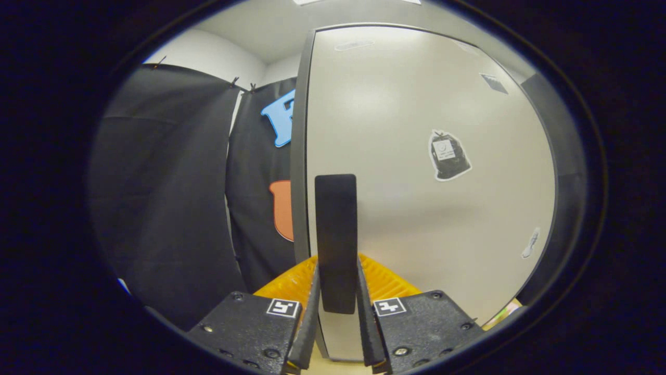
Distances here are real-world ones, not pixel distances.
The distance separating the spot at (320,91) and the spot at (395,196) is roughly 16 centimetres.
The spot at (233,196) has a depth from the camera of 88 centimetres.
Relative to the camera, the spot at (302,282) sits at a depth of 9 centimetres.
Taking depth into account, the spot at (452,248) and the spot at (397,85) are 20 centimetres apart.
